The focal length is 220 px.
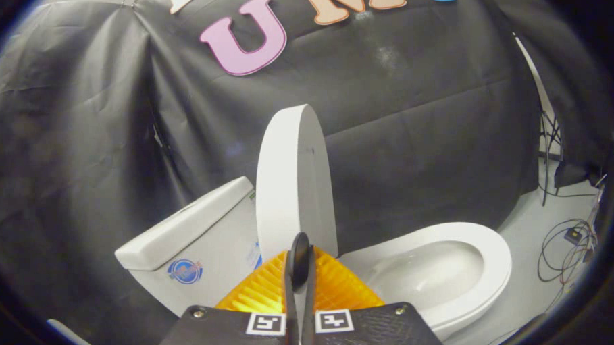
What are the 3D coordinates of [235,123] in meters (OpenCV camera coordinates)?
(-0.254, -0.198, 0.741)

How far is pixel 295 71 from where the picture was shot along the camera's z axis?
65.2 centimetres

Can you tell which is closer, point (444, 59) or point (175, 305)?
point (175, 305)

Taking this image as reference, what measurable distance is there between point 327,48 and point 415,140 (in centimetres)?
43.7

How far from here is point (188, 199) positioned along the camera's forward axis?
2.025 ft

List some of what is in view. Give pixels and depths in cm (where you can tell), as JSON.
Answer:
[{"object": "tank", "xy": [186, 234], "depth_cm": 26.5}, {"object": "toilet lid", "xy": [295, 178]}, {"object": "bowl", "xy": [444, 269], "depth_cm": 38.6}]

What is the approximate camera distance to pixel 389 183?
0.689 metres

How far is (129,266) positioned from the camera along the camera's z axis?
0.217 metres

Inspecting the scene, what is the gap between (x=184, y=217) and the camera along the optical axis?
28.1 cm

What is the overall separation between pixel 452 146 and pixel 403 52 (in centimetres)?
37.9

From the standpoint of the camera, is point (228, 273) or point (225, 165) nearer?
point (228, 273)

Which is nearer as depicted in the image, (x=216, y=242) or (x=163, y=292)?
(x=163, y=292)

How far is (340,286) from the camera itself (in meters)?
0.098

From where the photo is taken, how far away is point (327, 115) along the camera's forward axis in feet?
2.204

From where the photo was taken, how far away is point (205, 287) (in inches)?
9.61

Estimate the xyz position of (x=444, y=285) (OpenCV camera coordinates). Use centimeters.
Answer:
(29.1, 27.3, 33.8)

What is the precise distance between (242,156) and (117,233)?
0.518 metres

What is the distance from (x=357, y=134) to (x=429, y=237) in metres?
0.406
